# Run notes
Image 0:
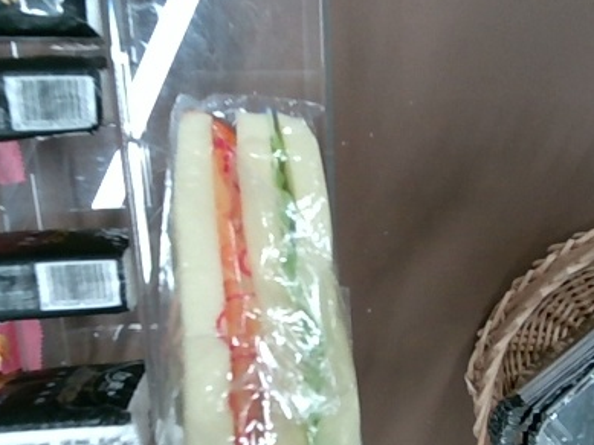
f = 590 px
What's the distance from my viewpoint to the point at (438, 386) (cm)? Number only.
39.6
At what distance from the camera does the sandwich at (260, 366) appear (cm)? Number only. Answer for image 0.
15.4
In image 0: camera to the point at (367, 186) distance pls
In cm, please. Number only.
36.8
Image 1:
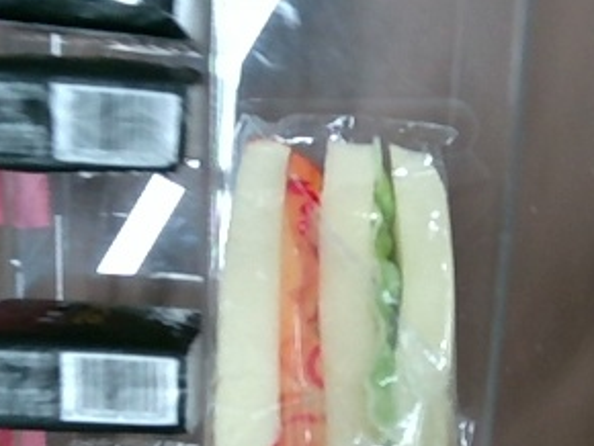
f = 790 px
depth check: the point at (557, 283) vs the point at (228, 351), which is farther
point at (557, 283)
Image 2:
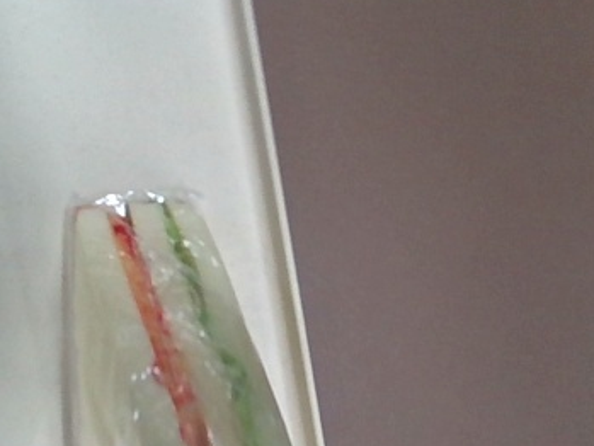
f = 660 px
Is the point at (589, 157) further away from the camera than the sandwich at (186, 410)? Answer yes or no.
yes
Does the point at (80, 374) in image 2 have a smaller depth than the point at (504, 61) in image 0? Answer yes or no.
yes
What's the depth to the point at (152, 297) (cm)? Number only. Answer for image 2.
24.2
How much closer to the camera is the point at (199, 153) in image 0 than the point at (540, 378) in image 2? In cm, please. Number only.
12.4
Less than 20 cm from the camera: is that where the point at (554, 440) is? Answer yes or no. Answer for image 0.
no
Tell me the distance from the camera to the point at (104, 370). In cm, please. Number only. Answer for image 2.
24.6
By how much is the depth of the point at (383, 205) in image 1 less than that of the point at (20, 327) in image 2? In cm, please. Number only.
9.8
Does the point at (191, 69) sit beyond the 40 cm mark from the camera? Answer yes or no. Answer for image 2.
no
